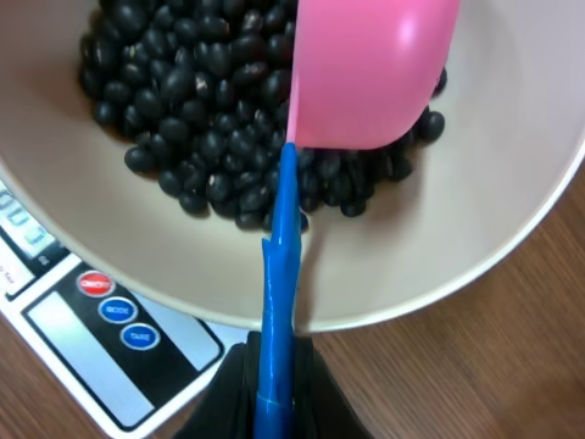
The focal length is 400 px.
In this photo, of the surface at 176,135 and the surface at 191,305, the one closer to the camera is the surface at 191,305.
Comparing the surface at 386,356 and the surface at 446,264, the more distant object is the surface at 386,356.
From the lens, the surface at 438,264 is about 0.109 m away.
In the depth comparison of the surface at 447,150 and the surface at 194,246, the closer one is the surface at 194,246.
